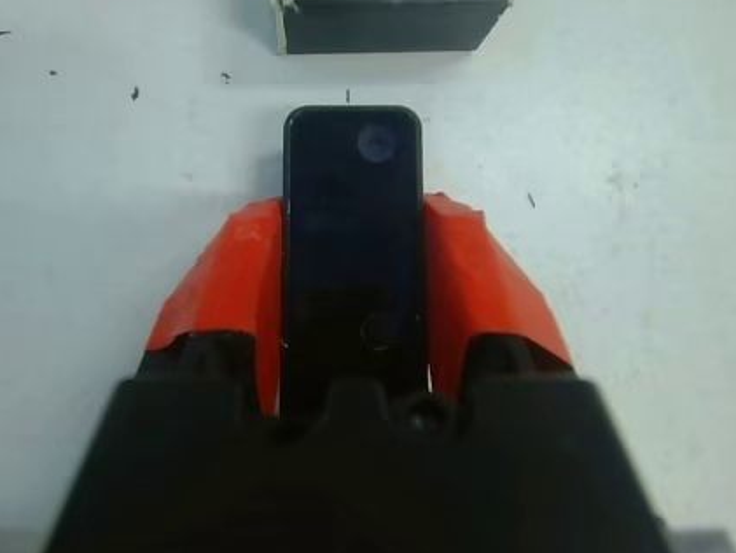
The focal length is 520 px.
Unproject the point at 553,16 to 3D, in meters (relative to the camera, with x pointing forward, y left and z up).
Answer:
(0.130, -0.047, 0.065)

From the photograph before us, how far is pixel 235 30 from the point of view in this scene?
115 millimetres

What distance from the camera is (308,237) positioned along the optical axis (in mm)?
103

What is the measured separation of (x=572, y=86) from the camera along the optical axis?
130 mm

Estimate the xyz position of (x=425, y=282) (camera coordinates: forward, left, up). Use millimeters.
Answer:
(104, -11, -1)

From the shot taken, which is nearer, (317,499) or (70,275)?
(317,499)

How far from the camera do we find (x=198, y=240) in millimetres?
110

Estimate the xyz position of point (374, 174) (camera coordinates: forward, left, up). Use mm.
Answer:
(105, -1, 21)

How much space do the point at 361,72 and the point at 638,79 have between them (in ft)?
0.235

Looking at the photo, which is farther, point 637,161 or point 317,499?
point 637,161

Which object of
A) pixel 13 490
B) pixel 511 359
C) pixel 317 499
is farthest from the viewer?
pixel 13 490

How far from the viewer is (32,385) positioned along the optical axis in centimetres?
10.1

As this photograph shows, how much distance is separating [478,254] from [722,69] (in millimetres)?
101

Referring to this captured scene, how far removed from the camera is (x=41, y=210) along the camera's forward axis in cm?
10.4

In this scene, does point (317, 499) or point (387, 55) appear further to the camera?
point (387, 55)

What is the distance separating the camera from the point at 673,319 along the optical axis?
12.9 cm

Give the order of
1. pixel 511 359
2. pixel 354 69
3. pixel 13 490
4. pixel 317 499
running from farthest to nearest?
1. pixel 354 69
2. pixel 13 490
3. pixel 511 359
4. pixel 317 499

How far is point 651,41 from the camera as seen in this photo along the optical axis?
13.5cm

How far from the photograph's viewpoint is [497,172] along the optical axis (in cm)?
12.4

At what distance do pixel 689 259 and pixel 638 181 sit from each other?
2.3cm

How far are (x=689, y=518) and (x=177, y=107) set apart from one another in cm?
14.9

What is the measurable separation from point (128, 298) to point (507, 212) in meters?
0.086

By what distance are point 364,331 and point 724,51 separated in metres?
0.124
